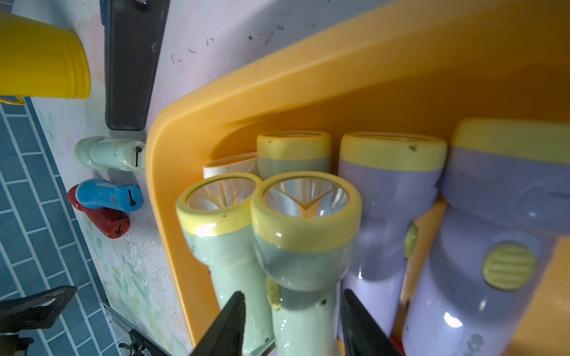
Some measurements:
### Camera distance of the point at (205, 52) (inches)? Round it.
7

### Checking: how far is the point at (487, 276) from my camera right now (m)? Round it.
0.08

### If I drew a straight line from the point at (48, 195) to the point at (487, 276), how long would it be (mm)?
880

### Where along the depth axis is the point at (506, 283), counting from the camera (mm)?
73

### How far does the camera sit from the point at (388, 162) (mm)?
82

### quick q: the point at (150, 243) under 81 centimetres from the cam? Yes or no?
Yes

